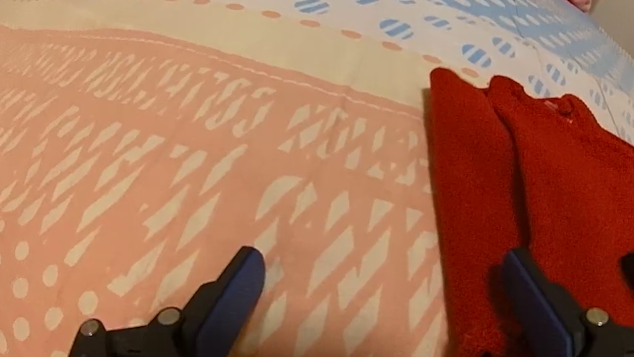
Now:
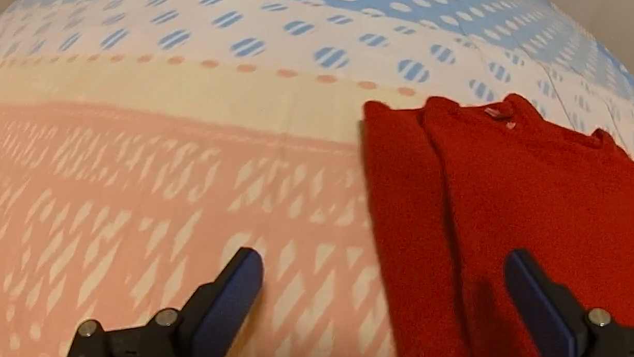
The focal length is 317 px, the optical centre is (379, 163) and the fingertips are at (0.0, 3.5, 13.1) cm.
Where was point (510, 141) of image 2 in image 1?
[569, 134]
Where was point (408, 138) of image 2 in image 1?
[476, 110]
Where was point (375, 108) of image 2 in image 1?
[445, 75]
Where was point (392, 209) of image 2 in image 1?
[458, 174]
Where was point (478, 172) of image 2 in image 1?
[542, 153]
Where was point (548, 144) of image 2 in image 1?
[602, 145]
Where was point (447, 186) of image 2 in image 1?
[516, 159]
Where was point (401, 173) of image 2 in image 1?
[468, 141]
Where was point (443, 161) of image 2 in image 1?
[512, 135]
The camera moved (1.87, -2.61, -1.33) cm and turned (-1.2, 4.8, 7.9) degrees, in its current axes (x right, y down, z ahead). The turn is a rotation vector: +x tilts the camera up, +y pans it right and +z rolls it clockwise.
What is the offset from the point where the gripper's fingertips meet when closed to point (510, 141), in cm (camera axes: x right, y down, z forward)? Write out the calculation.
Match in image 1: (569, 134)
Lens distortion: too large to triangulate
Depth ≈ 23.6 cm
Right of the camera ≈ 10.4 cm
Down from the camera ≈ -1.7 cm
From the fingertips = (right, down, depth) − fingertips = (10.4, -1.7, 23.6) − (0.0, 3.5, 13.1) = (10.4, -5.2, 10.5) cm
Between the fingers? no
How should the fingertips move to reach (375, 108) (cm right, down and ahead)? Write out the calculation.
Match in image 1: (445, 75)
Lens distortion: small
With the camera's turn undone = (445, 75) rotated by (1.2, -4.8, -7.9) degrees = (405, 63)
Shift in y = 63 − 108 = -45 px
Pixels from centre = 63 − 163 = -100 px
Depth = (focal length × move down − pixels from centre × move ahead) / shift = (317 × (-2.61) − (-100) × (-1.33)) / (-45) = (-827.37 − 133) / (-45) = -960.37 / (-45) = 21.3 cm
Right of the camera = (x − centre x) × depth / focal length = (375 − 379) × 21.3 / 317 = -0.3 cm
Down from the camera = (y − centre y) × depth / focal length = (108 − 163) × 21.3 / 317 = -3.7 cm
From the fingertips = (right, down, depth) − fingertips = (-0.3, -3.7, 21.3) − (0.0, 3.5, 13.1) = (-0.3, -7.2, 8.2) cm
Between the fingers? no
